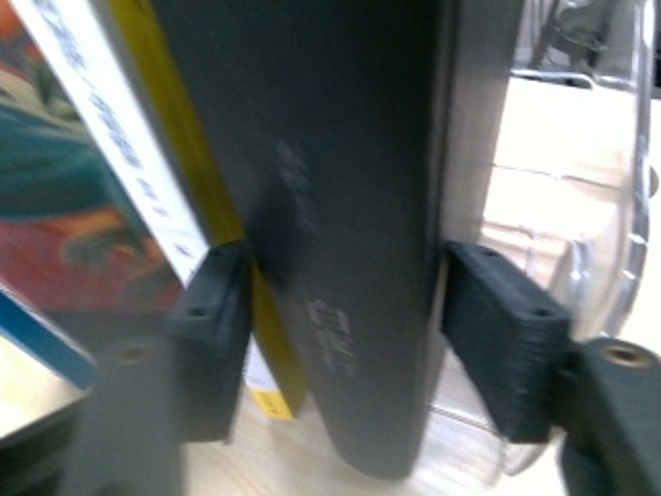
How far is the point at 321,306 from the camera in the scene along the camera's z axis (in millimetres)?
96

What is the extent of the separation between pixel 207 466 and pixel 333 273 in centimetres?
16.6

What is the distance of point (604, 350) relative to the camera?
70mm

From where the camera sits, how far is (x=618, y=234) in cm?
26.1

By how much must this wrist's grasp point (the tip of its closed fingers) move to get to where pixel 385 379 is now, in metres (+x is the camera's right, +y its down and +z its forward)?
(0.011, 0.028, 0.004)

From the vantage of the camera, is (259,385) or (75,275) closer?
(75,275)

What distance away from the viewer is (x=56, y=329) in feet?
0.47

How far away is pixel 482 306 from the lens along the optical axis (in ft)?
0.28

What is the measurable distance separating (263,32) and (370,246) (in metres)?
0.04

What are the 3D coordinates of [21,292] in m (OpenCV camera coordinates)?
(-0.093, 0.013, 0.130)

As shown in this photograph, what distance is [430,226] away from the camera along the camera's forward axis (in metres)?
0.07

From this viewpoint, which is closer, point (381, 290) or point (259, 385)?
point (381, 290)

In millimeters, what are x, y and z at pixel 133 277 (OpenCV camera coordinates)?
(-71, 11, 158)

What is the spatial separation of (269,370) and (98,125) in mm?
105

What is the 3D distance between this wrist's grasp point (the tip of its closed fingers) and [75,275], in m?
0.09

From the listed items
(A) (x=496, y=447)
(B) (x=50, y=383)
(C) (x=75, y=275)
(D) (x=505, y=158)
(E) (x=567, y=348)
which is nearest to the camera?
(E) (x=567, y=348)

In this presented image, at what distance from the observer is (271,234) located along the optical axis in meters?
0.08

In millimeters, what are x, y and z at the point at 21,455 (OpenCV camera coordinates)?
(-42, 28, 58)

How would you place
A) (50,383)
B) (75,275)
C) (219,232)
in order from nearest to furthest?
(219,232)
(75,275)
(50,383)

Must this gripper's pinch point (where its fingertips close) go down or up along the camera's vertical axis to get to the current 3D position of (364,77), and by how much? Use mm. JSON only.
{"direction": "up", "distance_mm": 26}

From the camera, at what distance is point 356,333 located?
0.323 feet

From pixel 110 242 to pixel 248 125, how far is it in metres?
0.10

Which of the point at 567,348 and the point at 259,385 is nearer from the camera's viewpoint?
the point at 567,348

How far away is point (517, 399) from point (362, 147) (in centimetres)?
5.0

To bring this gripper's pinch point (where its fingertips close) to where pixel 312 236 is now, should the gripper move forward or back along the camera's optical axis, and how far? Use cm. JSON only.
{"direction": "back", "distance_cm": 3.3}

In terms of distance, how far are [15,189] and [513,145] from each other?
0.29 meters

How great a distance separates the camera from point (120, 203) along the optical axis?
0.476 ft
